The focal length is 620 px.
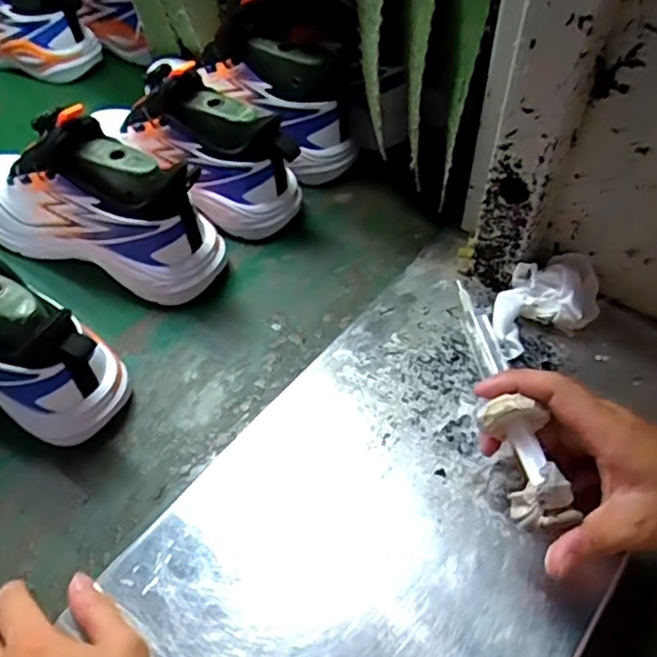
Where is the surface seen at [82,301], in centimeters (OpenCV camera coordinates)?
(-21.3, -2.3, 53.4)

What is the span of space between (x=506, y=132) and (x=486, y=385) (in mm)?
166

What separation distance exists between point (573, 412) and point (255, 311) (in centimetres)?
27.6

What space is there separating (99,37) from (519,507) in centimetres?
72.4

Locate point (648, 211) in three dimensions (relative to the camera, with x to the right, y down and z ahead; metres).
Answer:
(0.209, -0.077, 0.403)

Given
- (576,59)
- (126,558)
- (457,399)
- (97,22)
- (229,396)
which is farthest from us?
(97,22)

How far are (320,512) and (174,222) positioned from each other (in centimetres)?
25.0

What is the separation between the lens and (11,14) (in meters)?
0.690

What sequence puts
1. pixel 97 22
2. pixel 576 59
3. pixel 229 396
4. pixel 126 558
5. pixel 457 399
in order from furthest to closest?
pixel 97 22 → pixel 229 396 → pixel 457 399 → pixel 126 558 → pixel 576 59

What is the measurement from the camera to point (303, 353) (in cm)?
49.2

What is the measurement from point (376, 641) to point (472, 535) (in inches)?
3.28

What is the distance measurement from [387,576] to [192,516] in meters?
0.126

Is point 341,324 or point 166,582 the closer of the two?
point 166,582

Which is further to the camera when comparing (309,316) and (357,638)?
(309,316)

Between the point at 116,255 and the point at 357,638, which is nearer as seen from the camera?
the point at 357,638

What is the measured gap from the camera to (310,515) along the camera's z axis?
14.96 inches

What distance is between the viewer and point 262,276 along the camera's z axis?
0.544 meters

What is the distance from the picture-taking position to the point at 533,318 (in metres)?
0.457

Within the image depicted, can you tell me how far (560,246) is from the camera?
18.35 inches

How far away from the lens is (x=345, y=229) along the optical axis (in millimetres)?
570

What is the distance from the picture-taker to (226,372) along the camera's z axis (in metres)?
0.484

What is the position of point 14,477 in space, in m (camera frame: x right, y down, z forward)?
(-0.221, 0.105, 0.436)

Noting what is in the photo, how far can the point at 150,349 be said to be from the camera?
50.3 centimetres
